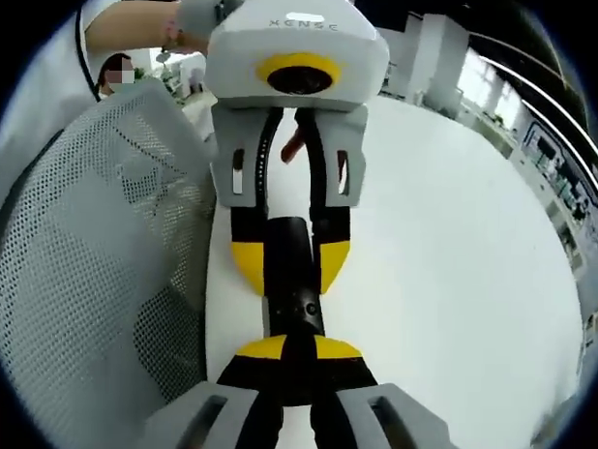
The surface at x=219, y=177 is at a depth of 12.3 cm.
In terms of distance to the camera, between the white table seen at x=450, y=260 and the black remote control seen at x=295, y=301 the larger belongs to the white table.
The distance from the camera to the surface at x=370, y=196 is 23.9 cm.
